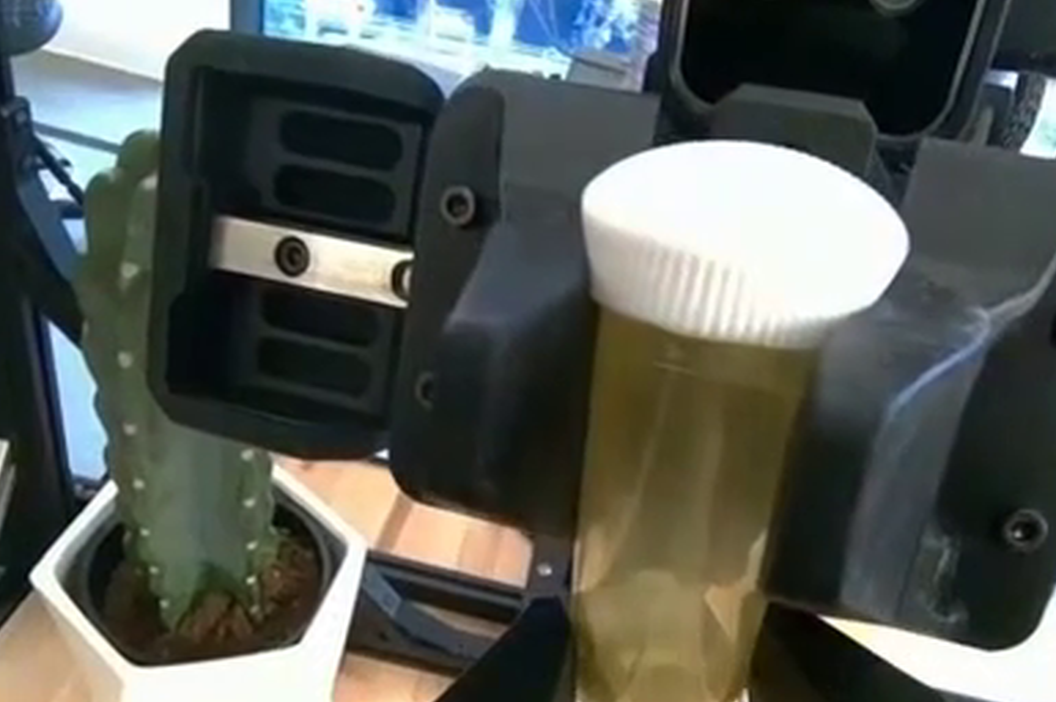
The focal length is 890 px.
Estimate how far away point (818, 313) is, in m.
0.07
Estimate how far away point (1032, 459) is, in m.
0.10
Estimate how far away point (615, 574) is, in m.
0.09
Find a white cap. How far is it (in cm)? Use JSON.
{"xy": [744, 245], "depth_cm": 7.2}
